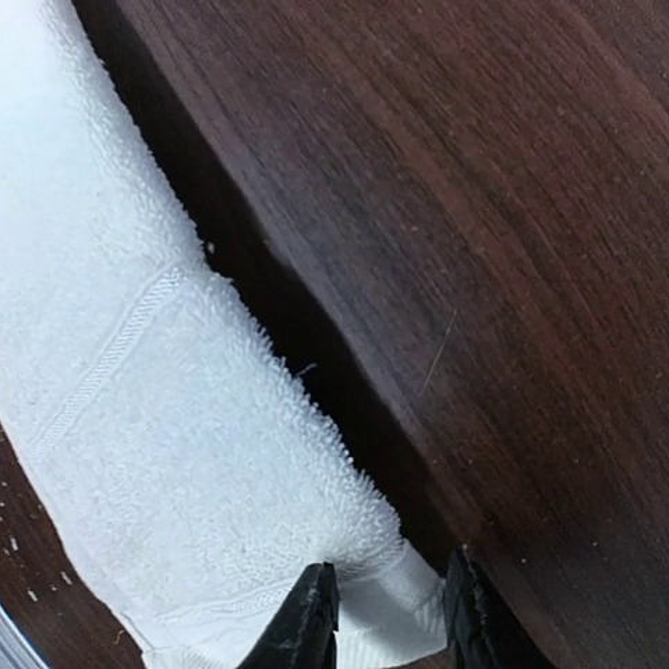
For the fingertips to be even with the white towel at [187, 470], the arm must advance 20 millimeters.
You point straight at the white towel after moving 50 millimeters to the left and 14 millimeters up.
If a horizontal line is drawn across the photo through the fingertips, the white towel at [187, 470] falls above it.
